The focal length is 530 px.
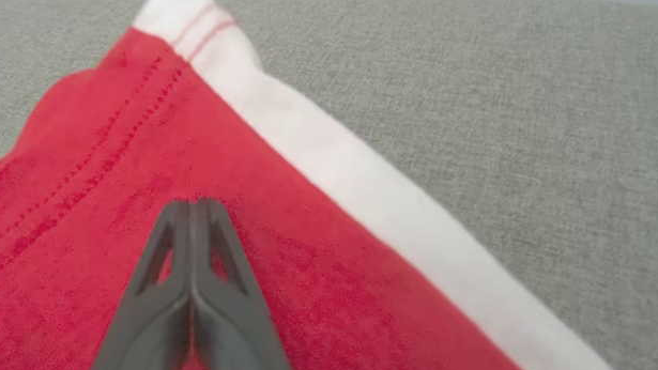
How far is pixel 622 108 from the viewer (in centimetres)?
17.5

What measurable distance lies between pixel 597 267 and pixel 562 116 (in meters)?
0.06

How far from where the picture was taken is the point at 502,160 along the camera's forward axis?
0.16m

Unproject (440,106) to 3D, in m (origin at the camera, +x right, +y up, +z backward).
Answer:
(0.034, 0.025, -0.181)

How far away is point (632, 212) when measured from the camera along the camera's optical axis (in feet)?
0.48

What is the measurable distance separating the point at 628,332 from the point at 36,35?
0.846ft

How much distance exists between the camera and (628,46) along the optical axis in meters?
0.20

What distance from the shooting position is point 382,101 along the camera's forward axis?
18.5 centimetres

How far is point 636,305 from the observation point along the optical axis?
5.13 inches

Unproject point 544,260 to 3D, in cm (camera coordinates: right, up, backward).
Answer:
(5.0, -1.8, -13.9)

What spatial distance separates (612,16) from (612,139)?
6.9 cm

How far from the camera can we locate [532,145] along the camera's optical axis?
0.546 ft

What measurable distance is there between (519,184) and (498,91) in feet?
0.14

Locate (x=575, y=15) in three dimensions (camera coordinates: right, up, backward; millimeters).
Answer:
(87, 61, -214)

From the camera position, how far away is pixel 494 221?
0.15 metres

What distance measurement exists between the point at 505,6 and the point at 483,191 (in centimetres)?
10.1

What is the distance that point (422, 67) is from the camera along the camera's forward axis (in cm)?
19.6
